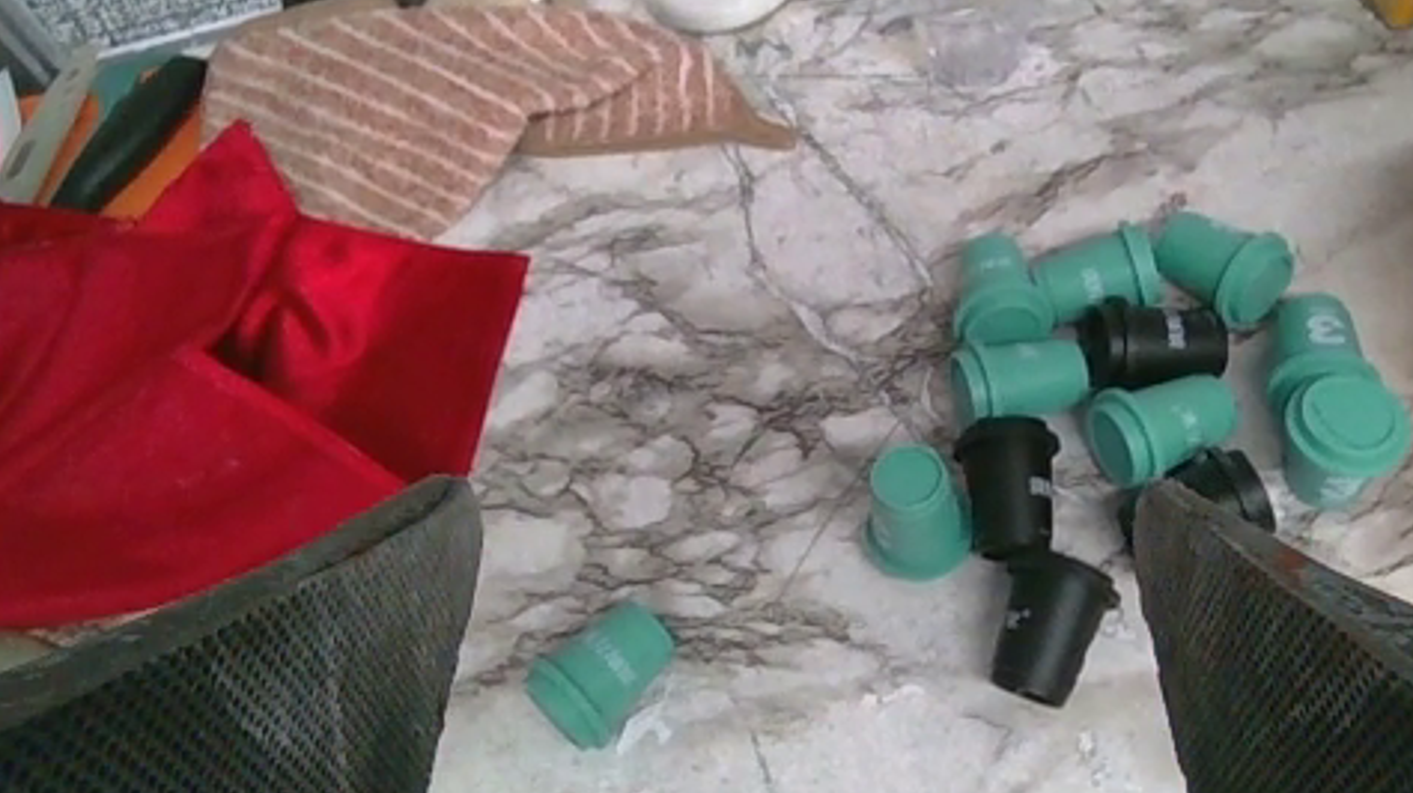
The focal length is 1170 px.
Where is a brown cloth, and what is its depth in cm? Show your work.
Location: (386, 111)
Opposite edges: (204, 122), (764, 122)
Apparent size = 764 - 204 = 560 px
True size ≈ 25.9 cm
Depth = focal length × true size / apparent size = 1170 × 25.9 / 560 = 54.1 cm
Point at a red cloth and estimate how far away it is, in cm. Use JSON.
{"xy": [114, 415], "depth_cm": 41.7}
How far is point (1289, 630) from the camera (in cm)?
10.2
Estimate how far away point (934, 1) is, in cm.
49.4
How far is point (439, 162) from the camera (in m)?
0.509
